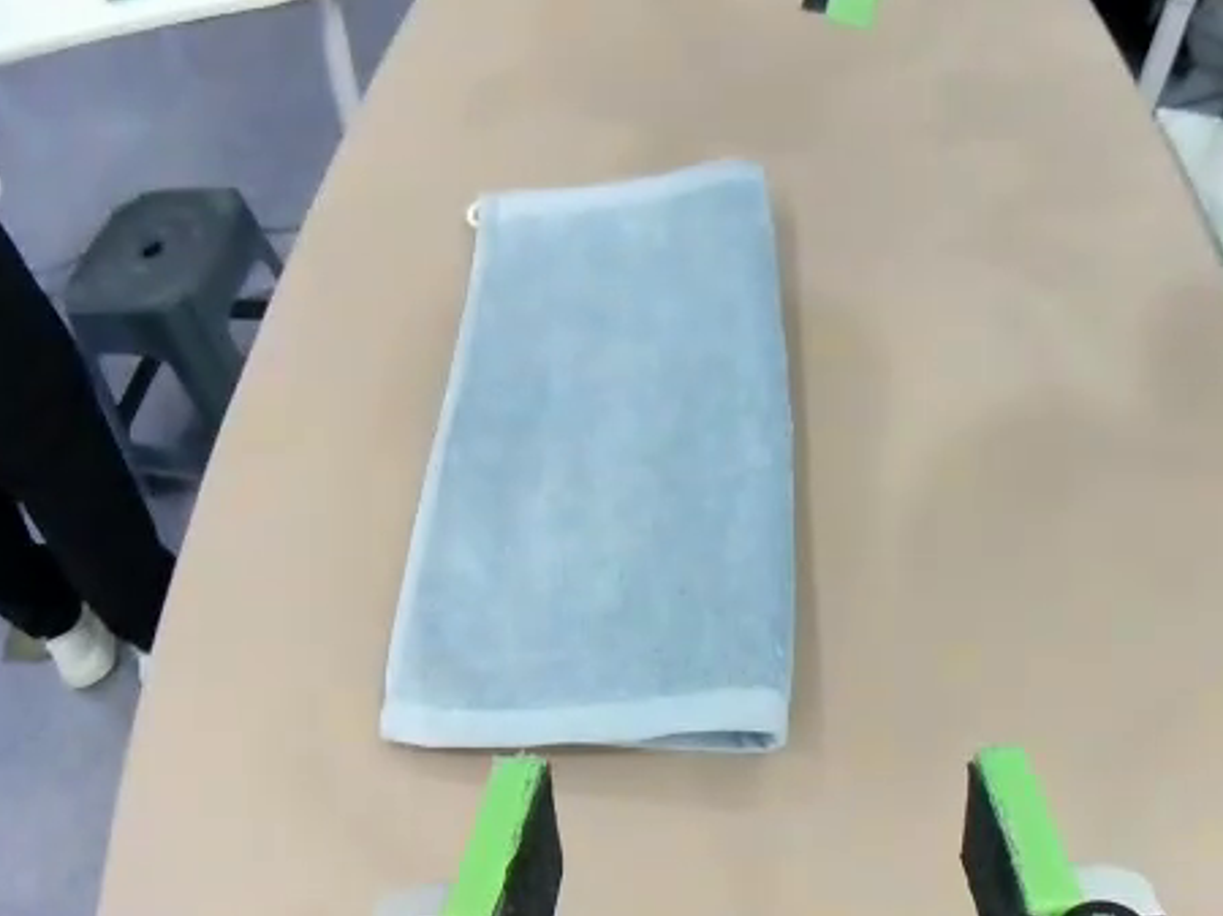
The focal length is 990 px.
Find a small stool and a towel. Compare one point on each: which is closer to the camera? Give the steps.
Small stool: pixel (156, 289), depth ~ 116.8 cm
Towel: pixel (596, 588), depth ~ 43.8 cm
Depths: 43.8 < 116.8
Answer: towel
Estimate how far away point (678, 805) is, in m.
0.390
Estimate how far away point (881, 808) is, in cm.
39.3
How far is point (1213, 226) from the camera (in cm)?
81.1
